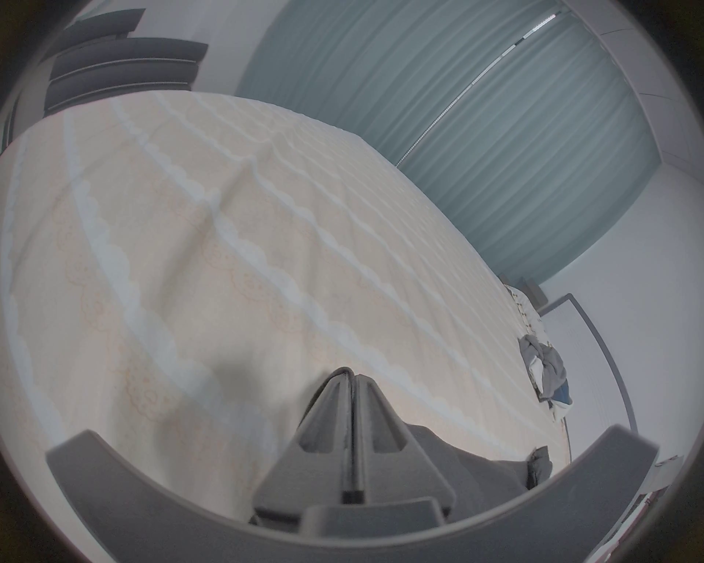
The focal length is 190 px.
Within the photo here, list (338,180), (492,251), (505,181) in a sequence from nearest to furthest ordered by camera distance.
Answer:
1. (338,180)
2. (505,181)
3. (492,251)

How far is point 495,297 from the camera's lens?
24.23 inches

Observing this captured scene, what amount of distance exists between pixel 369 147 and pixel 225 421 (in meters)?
1.17

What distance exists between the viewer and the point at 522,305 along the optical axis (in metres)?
1.05

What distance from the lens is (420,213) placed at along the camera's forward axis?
538 millimetres

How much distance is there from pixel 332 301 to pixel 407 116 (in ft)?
5.34

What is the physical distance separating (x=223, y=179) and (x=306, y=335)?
0.499ft

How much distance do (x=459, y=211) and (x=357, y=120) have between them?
1098 mm

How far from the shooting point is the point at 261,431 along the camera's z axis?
0.226ft

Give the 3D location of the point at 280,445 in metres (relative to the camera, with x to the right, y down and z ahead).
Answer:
(-0.034, 0.078, 0.069)

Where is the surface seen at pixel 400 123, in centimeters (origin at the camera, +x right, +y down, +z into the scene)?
(37.0, -119.0, 114.2)

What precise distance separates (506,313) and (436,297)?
0.60 m

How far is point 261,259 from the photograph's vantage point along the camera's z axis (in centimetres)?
12.3

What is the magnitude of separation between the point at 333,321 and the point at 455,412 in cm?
15.5

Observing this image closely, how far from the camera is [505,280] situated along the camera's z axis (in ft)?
4.71

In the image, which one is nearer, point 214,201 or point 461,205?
point 214,201

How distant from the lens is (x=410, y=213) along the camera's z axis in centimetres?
45.2

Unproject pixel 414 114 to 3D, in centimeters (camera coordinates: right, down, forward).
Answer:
(46.0, -123.1, 107.6)

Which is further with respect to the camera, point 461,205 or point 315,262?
point 461,205

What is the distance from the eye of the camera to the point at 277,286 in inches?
4.70

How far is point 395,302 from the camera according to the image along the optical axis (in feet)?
0.62

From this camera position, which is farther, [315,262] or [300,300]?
[315,262]

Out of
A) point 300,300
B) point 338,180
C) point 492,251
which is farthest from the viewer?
point 492,251
